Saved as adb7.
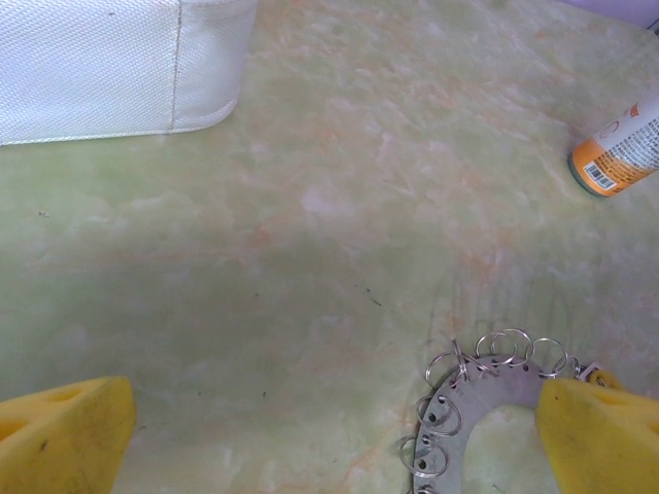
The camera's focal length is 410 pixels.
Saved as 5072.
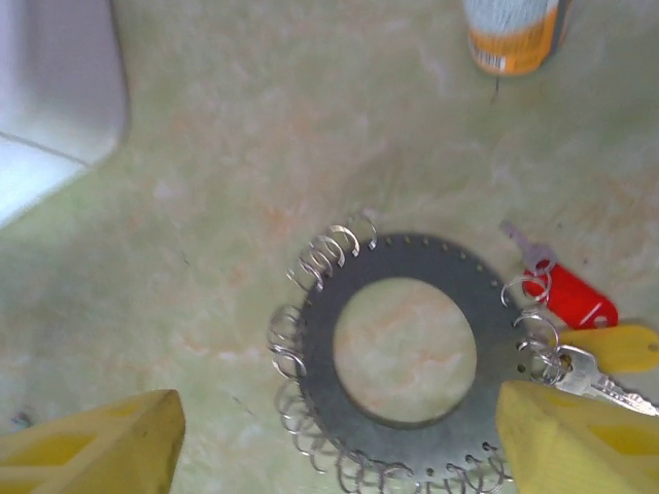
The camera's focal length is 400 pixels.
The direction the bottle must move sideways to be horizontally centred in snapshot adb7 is left.
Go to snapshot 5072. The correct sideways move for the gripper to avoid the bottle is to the left.
